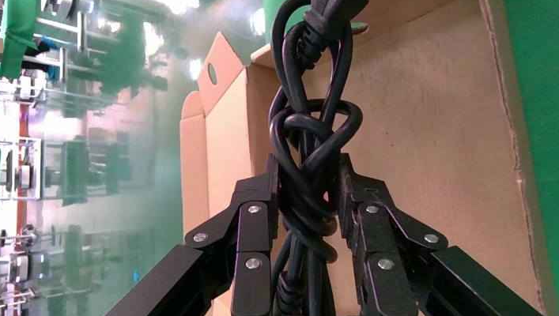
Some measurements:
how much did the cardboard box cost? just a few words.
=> can't tell from the photo
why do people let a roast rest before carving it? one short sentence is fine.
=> resting lets the juices settle so the meat stays moist when it's cut.
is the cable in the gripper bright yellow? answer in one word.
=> no
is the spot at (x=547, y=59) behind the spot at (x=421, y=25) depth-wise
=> No
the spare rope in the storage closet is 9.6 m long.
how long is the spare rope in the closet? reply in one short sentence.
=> the spare rope is 9.6 m long.
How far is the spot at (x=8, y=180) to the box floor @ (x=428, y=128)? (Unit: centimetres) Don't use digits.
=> Four hundred sixty-nine centimetres
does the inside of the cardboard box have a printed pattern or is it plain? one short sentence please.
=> the inside of the box is plain brown cardboard with no printed pattern.
